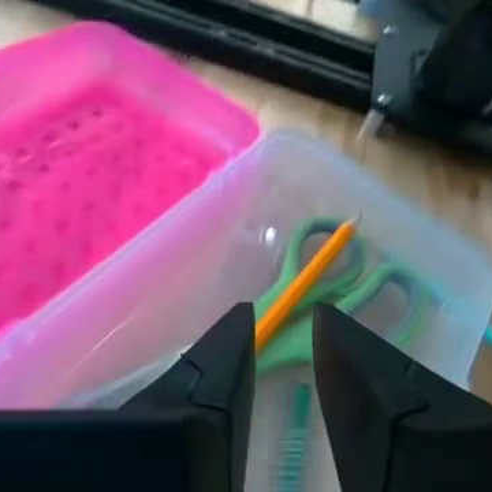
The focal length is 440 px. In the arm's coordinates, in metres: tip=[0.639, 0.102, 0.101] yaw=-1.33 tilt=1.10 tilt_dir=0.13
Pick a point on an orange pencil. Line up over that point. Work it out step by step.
Orange pencil: at (304, 278)
Going straight down, the gripper lands at: (233, 441)
Gap right in the image ≈ 0.026 m
Gap up in the image ≈ 0.063 m
Image right, in the arm's axes = (cos(yaw), sin(yaw)) = (cos(-1.33), sin(-1.33)) = (0.238, -0.971)
Image up, in the arm's axes = (-sin(yaw), cos(yaw)) = (0.971, 0.238)
Move = gap right × image right + gap up × image up = 0.026 × (0.238, -0.971) + 0.063 × (0.971, 0.238) = (0.067, -0.010) m
Target = tip + move = (0.639, 0.102) + (0.067, -0.010) = (0.706, 0.092) m
Distance to move = √(0.067² + (-0.010)²) = 0.068 m
Lined up before the move (within 0.02 m)? 0.068 ≥ 0.02, so no
